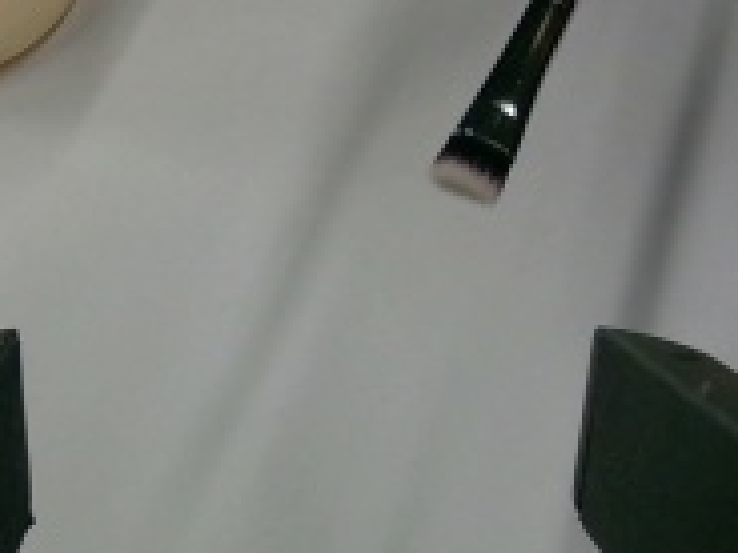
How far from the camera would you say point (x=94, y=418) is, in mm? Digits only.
215
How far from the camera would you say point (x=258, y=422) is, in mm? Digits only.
213
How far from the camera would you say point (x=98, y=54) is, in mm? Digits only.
286
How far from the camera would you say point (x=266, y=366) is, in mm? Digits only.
221
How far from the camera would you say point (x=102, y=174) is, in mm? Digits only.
258
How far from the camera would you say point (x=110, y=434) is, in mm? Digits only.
212
